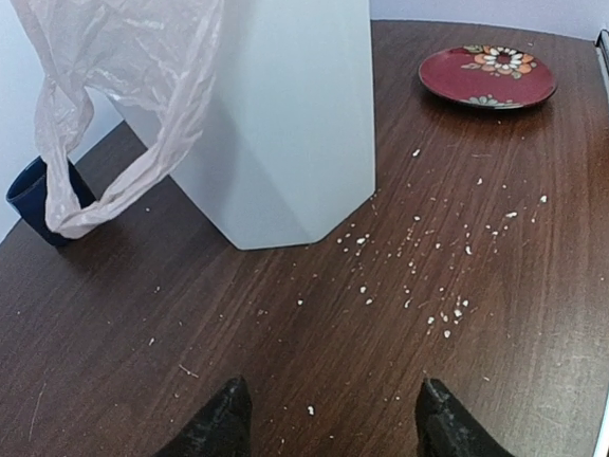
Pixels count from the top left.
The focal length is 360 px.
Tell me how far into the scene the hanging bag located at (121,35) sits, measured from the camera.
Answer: 0.126 meters
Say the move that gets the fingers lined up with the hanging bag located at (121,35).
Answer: 0.095 meters left, then 0.107 meters up
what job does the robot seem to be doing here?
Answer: cleaning up crumbs
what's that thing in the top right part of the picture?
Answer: a red plate with flowers
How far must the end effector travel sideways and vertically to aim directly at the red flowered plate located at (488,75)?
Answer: 0.178 meters right, then 0.083 meters up
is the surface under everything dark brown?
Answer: yes, it's a dark brown wood-look surface.
